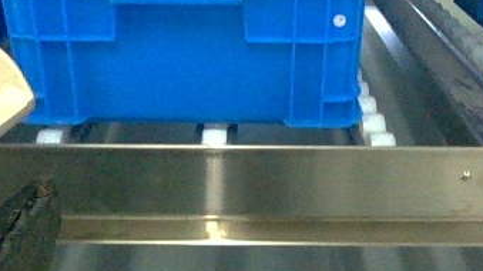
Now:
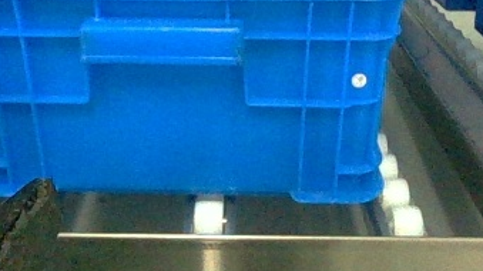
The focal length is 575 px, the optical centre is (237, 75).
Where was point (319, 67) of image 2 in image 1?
[306, 9]
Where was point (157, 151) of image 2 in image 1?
[171, 84]
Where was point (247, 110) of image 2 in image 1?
[246, 46]
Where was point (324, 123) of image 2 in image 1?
[310, 57]
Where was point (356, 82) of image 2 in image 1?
[337, 21]
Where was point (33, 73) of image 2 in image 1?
[68, 15]
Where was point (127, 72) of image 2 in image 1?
[147, 13]
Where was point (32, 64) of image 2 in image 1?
[67, 8]
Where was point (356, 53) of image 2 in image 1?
out of view
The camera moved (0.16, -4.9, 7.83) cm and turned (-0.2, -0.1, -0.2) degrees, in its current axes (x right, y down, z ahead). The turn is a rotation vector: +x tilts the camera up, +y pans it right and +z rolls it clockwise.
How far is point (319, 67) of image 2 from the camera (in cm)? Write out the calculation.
In image 1: (306, 9)
Lens distortion: small
Corrected for the turn = (306, 9) rotated by (0.2, 0.1, 0.2) degrees = (307, 7)
Shift in y = 7 − 67 = -60 px
Pixels from centre = 7 − 75 = -68 px
Depth = (focal length × move down − pixels from centre × move ahead) ÷ shift = (575 × (-4.9) − (-68) × 7.83) ÷ (-60) = (-2817.5 − (-532.44)) ÷ (-60) = -2285.06 ÷ (-60) = 38.1 cm
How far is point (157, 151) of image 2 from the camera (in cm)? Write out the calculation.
In image 1: (171, 84)
Lens distortion: small
Corrected for the turn = (171, 84) rotated by (0.2, 0.1, 0.2) degrees = (172, 82)
Shift in y = 82 − 151 = -69 px
Pixels from centre = 82 − 75 = 7 px
Depth = (focal length × move down − pixels from centre × move ahead) ÷ shift = (575 × (-4.9) − 7 × 7.83) ÷ (-69) = (-2817.5 − 54.81) ÷ (-69) = -2872.31 ÷ (-69) = 41.6 cm
